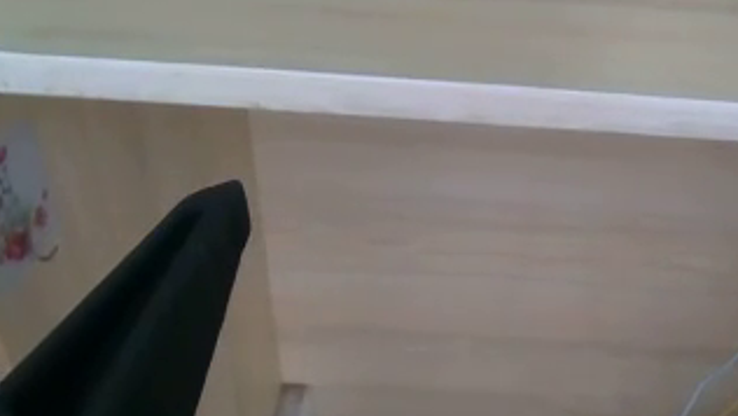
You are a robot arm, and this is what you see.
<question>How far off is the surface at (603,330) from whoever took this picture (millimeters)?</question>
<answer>970 millimeters from the camera.</answer>
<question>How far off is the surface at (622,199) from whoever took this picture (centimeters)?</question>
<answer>84.6 centimeters, roughly.</answer>
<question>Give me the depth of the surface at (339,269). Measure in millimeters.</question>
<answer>It's 955 millimeters away.</answer>
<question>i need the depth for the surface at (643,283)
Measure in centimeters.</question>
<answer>Around 91.5 centimeters.</answer>
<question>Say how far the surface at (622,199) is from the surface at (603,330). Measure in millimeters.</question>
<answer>About 212 millimeters, straight-line.</answer>
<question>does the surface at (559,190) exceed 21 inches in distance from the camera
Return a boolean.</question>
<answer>True</answer>
